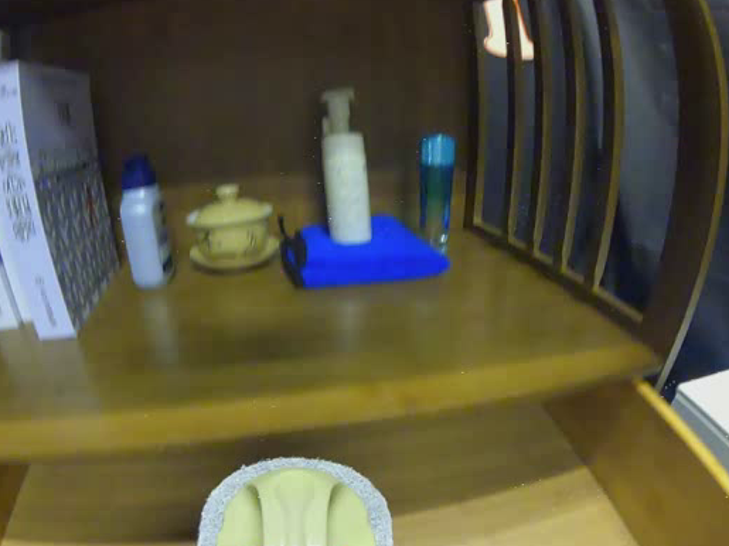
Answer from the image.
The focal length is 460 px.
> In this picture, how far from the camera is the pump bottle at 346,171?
It's about 43.2 centimetres away.
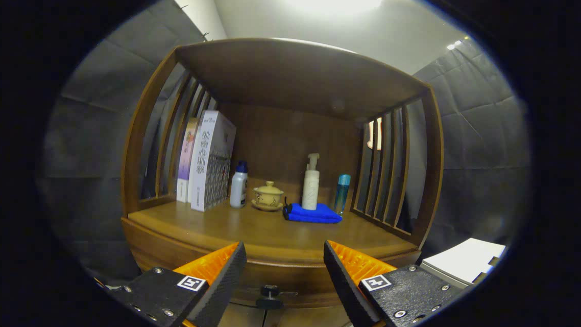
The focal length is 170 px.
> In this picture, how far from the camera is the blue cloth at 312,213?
It's about 36.8 centimetres away.
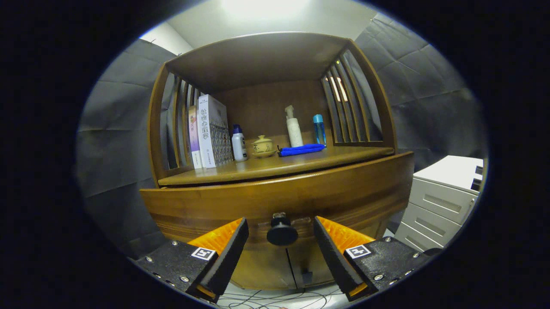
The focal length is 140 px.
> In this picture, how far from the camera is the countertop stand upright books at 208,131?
It's about 34.1 centimetres away.
